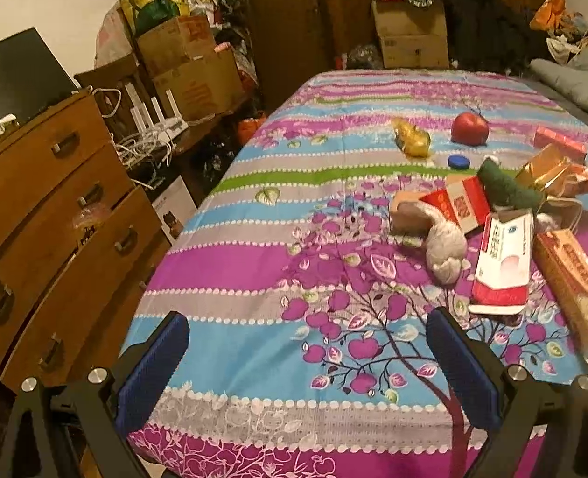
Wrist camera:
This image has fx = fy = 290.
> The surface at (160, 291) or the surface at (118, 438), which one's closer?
Going with the surface at (118, 438).
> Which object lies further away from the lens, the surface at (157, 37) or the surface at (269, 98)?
The surface at (269, 98) is further.
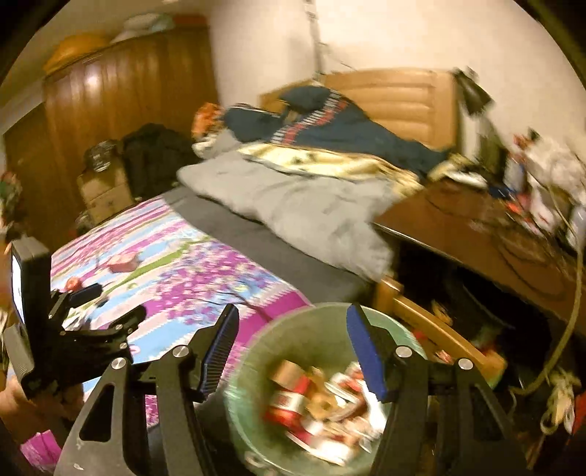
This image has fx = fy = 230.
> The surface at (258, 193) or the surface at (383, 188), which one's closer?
Going with the surface at (383, 188).
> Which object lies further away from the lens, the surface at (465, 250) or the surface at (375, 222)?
The surface at (375, 222) is further.
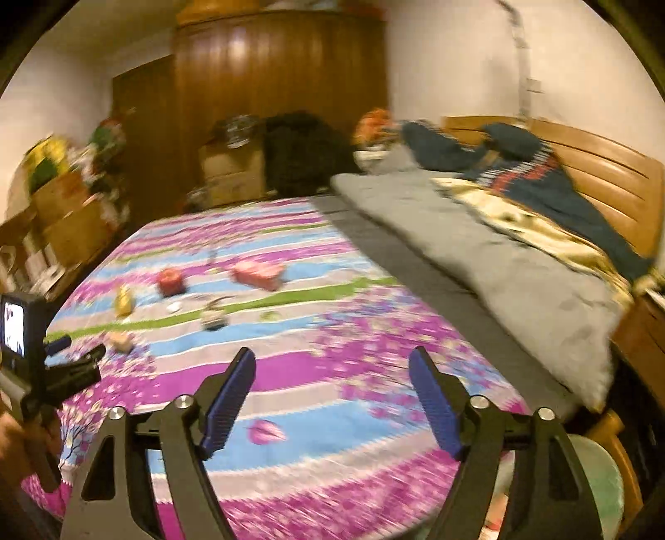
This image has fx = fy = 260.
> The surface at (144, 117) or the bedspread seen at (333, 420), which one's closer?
Going with the bedspread seen at (333, 420).
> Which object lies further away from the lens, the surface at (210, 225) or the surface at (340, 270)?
The surface at (210, 225) is further.
